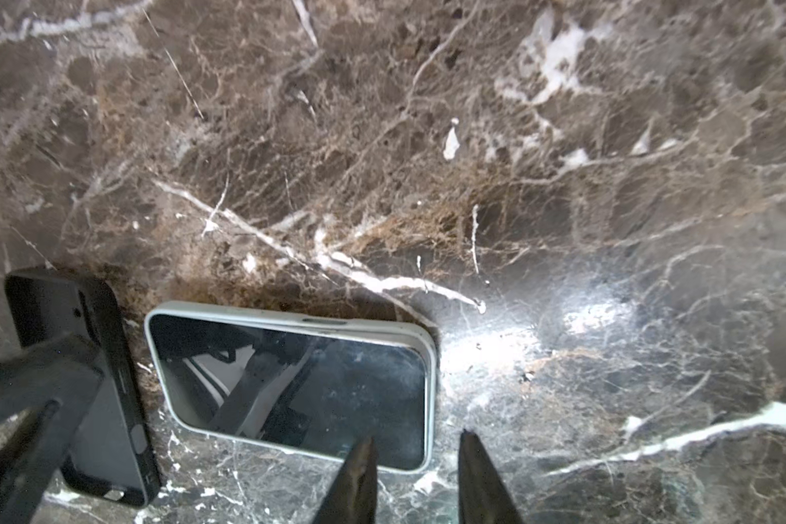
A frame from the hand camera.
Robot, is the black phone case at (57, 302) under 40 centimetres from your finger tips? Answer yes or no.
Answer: Yes.
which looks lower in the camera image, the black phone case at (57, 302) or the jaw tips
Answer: The jaw tips.
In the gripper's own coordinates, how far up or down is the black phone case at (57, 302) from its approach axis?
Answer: Down: 2.4 centimetres.
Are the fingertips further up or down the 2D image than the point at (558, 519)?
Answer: Up.
